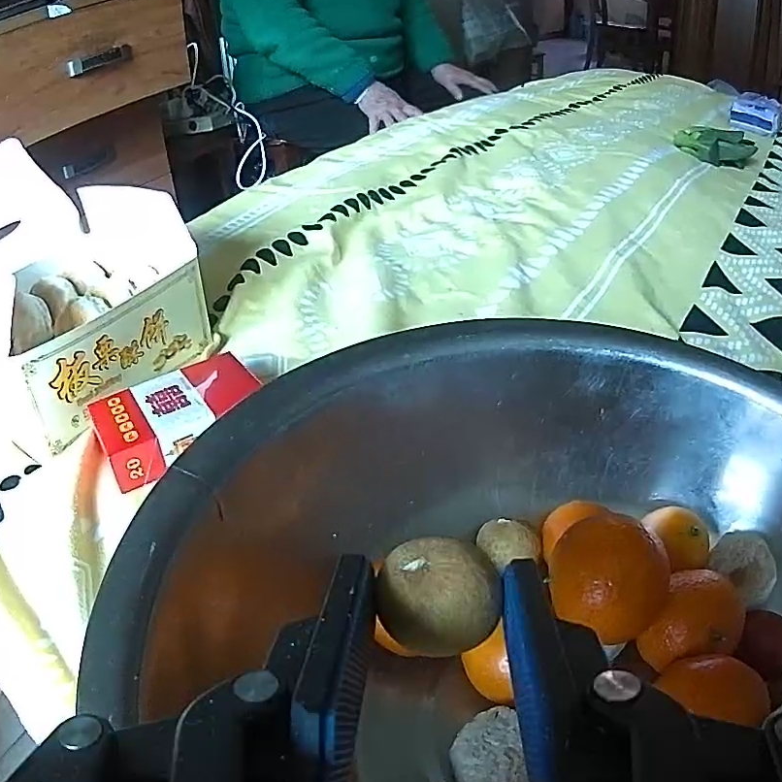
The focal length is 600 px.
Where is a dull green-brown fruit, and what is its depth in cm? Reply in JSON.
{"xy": [437, 596], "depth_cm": 10.9}
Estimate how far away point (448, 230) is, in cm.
47.3
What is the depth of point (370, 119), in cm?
95.4
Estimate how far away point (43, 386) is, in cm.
25.0
